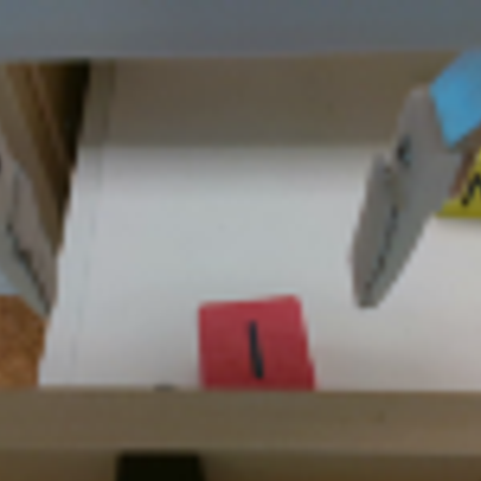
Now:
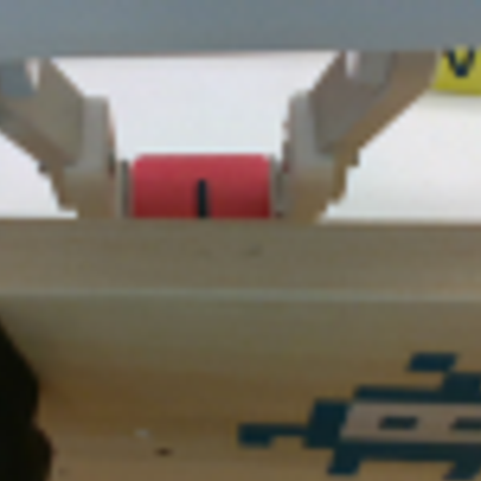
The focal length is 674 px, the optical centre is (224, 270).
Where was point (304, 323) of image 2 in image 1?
[412, 463]
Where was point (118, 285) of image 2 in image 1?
[289, 443]
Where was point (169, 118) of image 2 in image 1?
[260, 246]
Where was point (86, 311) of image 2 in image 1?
[263, 457]
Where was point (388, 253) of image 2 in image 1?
[470, 418]
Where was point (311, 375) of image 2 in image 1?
out of view
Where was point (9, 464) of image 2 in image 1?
out of view
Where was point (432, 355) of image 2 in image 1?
out of view
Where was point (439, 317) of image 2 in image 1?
out of view
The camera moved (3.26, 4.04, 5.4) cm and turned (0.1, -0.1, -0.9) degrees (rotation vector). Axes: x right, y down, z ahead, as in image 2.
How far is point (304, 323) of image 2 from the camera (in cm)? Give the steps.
Same point in image 1: (412, 463)
Lens distortion: small
Corrected for the turn = (412, 463) rotated by (-0.1, 0.1, 0.9) degrees = (410, 467)
Shift in y = 467 - 323 = 144 px
Pixels from centre = 467 - 270 = 197 px
Depth = (focal length * move down - pixels from centre * move ahead) / shift = (674 * 4.04 - 197 * 5.4) / 144 = (2722.96 - 1063.8) / 144 = 1659.16 / 144 = 11.5 cm
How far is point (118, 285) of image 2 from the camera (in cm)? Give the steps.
Same point in image 1: (289, 443)
Lens distortion: small
Corrected for the turn = (289, 443) rotated by (-0.1, 0.1, 0.9) degrees = (287, 445)
Shift in x = 287 - 118 = 169 px
Pixels from centre = 287 - 224 = 63 px
Depth = (focal length * move right - pixels from centre * move ahead) / shift = (674 * 3.26 - 63 * 5.4) / 169 = (2197.24 - 340.2) / 169 = 1857.04 / 169 = 11.0 cm
